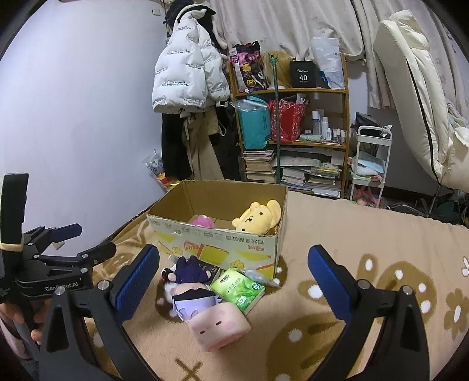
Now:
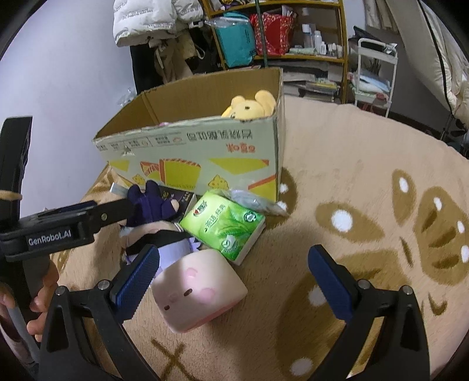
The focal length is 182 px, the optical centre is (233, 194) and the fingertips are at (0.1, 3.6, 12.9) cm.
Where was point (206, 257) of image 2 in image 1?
[229, 305]
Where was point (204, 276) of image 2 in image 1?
[228, 315]
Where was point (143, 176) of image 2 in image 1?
[182, 249]
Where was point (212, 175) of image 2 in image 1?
[235, 259]
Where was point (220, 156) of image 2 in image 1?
[243, 250]
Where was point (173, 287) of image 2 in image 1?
[209, 320]
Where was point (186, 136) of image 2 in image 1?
[225, 236]
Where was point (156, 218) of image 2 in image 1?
[195, 280]
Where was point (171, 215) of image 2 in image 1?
[205, 279]
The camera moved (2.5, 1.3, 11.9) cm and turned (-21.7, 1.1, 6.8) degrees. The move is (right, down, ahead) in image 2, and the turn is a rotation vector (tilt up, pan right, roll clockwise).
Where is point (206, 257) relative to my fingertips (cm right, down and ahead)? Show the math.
In image 1: (229, 305)
Lens distortion: too large to triangulate
Depth by eye ≈ 13.9 cm
Right of the camera ≈ -2.2 cm
Down from the camera ≈ 5.1 cm
From the fingertips = (right, down, depth) - fingertips = (-2.2, 5.1, 13.9) - (0.1, 3.6, 12.9) = (-2.3, 1.5, 1.0) cm
Would the fingertips close on that exact spot? maybe
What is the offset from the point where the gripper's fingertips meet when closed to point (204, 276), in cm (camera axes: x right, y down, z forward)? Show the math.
In image 1: (228, 315)
Lens distortion: too large to triangulate
Depth by eye ≈ 12.4 cm
Right of the camera ≈ -2.2 cm
Down from the camera ≈ 6.1 cm
From the fingertips = (right, down, depth) - fingertips = (-2.2, 6.1, 12.4) - (0.1, 3.6, 12.9) = (-2.3, 2.5, -0.5) cm
Would the fingertips close on that exact spot? no
